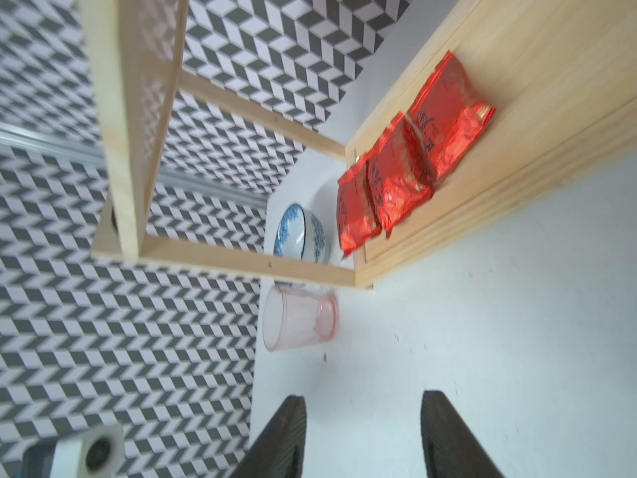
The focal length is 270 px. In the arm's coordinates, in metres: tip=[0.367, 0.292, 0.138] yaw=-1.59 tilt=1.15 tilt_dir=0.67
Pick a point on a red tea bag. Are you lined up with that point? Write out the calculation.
Red tea bag: at (357, 220)
Where the gripper would land if lowered vertically: (344, 400)
Offset right in the image ~ -0.101 m, ignoring height (the point only appears right of the landing spot because of the viewpoint)
Offset up in the image ~ 0.120 m
Image right, in the arm's axes = (cos(yaw), sin(yaw)) = (cos(-1.59), sin(-1.59)) = (-0.019, -1.000)
Image up, in the arm's axes = (-sin(yaw), cos(yaw)) = (1.000, -0.019)
Move = offset right * image right + offset up * image up = -0.101 * (-0.019, -1.000) + 0.120 * (1.000, -0.019) = (0.122, 0.099) m
Target = tip + move = (0.367, 0.292) + (0.122, 0.099) = (0.489, 0.391) m
Distance to move = sqrt(0.122**2 + 0.099**2) = 0.157 m
Lined up (within 0.02 m)? 0.157 >= 0.02, so no
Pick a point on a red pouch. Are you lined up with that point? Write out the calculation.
Red pouch: at (451, 114)
Where the gripper would land if lowered vertically: (344, 400)
Offset right in the image ~ 0.003 m
Offset up in the image ~ 0.161 m
Image right, in the arm's axes = (cos(yaw), sin(yaw)) = (cos(-1.59), sin(-1.59)) = (-0.019, -1.000)
Image up, in the arm's axes = (-sin(yaw), cos(yaw)) = (1.000, -0.019)
Move = offset right * image right + offset up * image up = 0.003 * (-0.019, -1.000) + 0.161 * (1.000, -0.019) = (0.161, -0.006) m
Target = tip + move = (0.367, 0.292) + (0.161, -0.006) = (0.528, 0.286) m
Distance to move = sqrt(0.161**2 + (-0.006)**2) = 0.161 m
Lined up (within 0.02 m)? 0.161 >= 0.02, so no
